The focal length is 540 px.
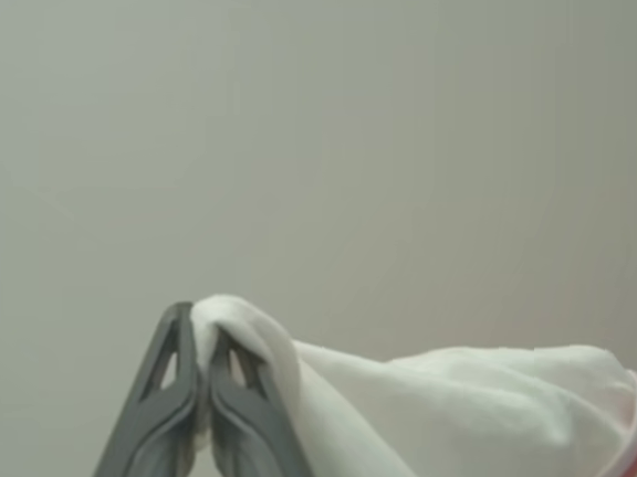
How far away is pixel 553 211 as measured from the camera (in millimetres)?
425

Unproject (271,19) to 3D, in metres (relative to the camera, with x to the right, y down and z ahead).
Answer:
(-0.034, -0.154, 0.393)

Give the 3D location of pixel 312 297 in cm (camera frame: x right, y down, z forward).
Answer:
(-0.5, 4.1, 39.0)

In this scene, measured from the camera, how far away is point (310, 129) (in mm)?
393

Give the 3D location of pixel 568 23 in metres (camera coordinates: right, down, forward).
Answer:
(0.166, -0.147, 0.430)

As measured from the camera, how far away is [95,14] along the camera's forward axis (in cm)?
37.5

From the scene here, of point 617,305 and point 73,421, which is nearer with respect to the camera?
point 73,421

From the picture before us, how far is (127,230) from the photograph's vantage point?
1.199ft

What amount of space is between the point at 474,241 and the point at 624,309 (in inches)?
4.85

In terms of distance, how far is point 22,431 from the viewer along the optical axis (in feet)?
1.126

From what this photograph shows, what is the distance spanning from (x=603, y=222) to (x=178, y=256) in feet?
0.978

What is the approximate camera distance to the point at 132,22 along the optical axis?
37.8 centimetres

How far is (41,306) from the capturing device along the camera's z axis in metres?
0.351

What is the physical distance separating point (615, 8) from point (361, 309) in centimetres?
27.3

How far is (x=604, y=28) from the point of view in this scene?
1.425 ft

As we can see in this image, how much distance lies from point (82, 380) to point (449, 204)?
11.39 inches

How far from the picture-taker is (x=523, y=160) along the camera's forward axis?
1.380 ft

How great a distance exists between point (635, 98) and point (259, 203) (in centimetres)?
27.2

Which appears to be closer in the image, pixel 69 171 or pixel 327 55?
pixel 69 171

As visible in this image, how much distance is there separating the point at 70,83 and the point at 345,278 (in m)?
0.242
